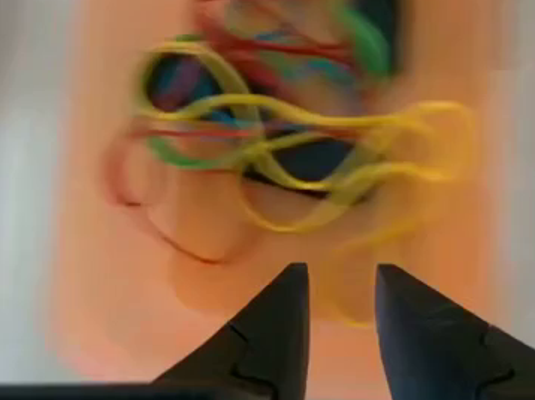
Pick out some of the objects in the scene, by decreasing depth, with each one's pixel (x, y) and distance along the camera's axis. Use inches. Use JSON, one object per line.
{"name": "red rubber band", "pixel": [117, 152], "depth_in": 8.3}
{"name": "yellow rubber band", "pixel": [449, 126], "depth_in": 7.8}
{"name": "green rubber band", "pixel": [157, 145], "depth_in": 7.0}

